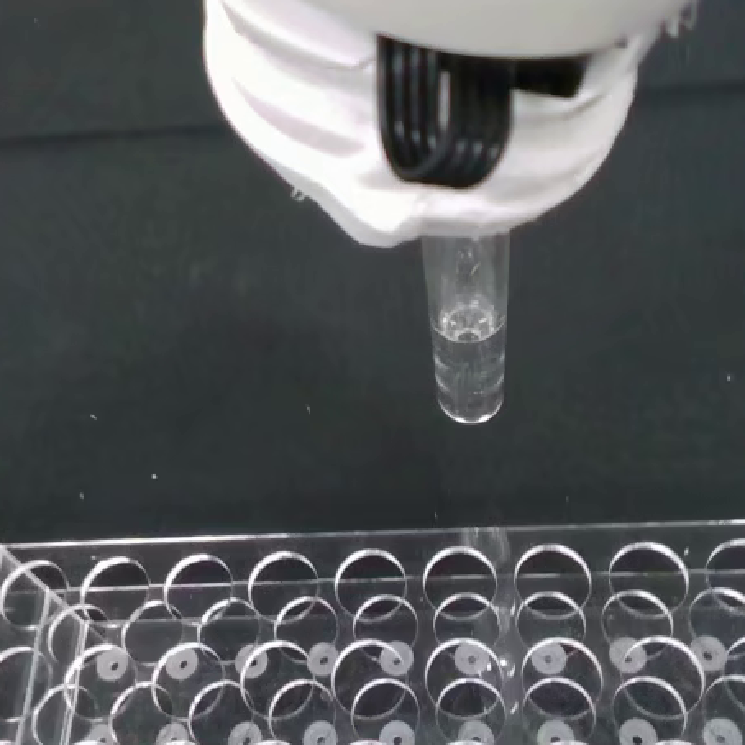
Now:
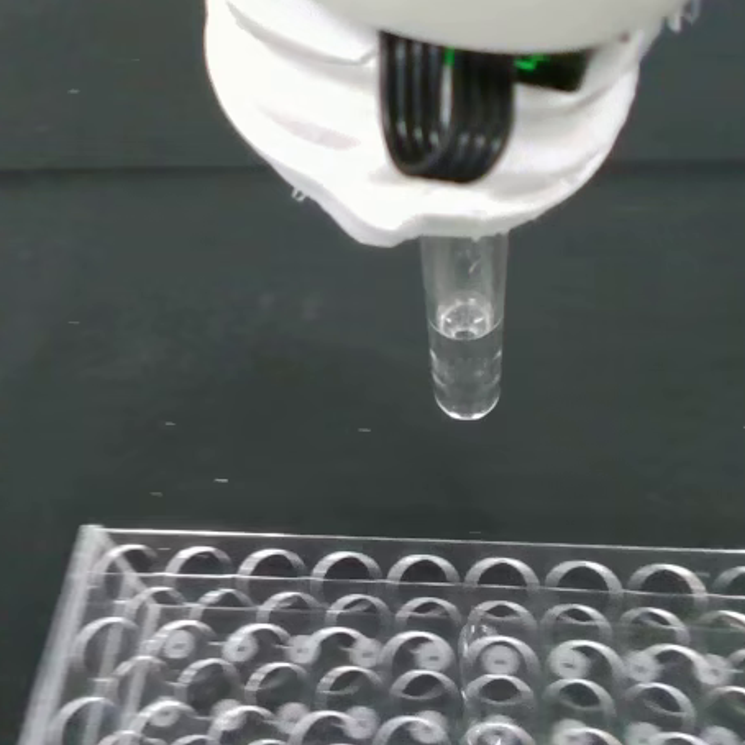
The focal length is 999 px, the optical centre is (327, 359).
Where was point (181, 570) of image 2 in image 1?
[101, 583]
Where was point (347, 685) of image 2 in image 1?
[296, 704]
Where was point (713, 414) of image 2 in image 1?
[694, 368]
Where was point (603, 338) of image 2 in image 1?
[569, 291]
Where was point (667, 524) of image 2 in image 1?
[648, 494]
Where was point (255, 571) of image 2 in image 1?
[185, 579]
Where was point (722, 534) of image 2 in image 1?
[711, 502]
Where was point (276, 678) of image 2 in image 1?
[214, 704]
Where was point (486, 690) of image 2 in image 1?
[452, 698]
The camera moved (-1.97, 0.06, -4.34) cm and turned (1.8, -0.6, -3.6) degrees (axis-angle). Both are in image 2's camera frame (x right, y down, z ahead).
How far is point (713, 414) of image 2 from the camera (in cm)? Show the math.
In image 1: (694, 368)
Lens distortion: small
Without the rotation = (694, 368) rotated by (-1.8, 0.6, 3.6) degrees = (704, 423)
Disparity in x = 704 − 713 = -9 px, too small to triangulate
Estimated depth ≈ 40.4 cm
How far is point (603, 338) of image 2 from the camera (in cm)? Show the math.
In image 1: (569, 291)
Lens distortion: small
Without the rotation = (569, 291) rotated by (-1.8, 0.6, 3.6) degrees = (583, 338)
Disparity in x = 583 − 603 = -20 px
Pixels from centre = 583 − 327 = 256 px
Depth = (focal length × move right − pixels from centre × move ahead) / disparity = (999 × (-1.97) − 256 × (-4.34)) / (-20) = (-1968.03 − (-1111.04)) / (-20) = -856.99 / (-20) = 42.8 cm
